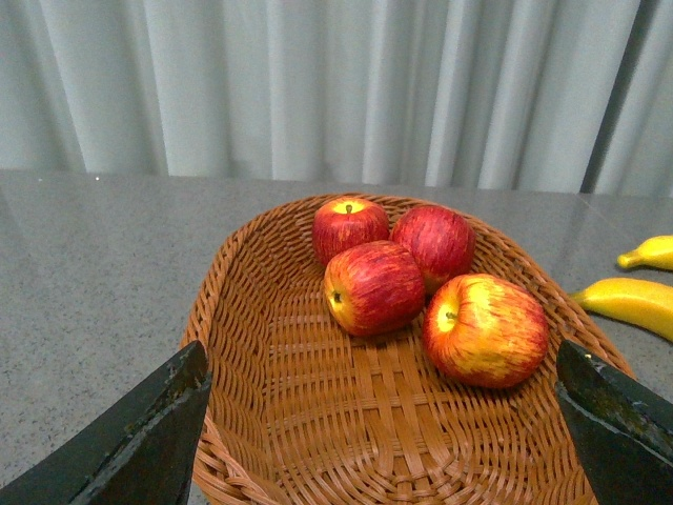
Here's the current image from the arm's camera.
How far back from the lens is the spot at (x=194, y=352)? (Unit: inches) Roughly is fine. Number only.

4

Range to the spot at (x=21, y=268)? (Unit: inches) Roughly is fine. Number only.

16

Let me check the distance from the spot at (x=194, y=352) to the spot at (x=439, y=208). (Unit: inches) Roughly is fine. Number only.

11

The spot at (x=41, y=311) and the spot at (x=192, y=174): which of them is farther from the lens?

spot at (x=192, y=174)

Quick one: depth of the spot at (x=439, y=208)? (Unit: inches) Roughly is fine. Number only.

13

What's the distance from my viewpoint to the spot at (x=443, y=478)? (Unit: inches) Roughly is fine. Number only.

9

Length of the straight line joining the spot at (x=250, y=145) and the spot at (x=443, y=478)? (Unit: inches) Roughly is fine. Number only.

22

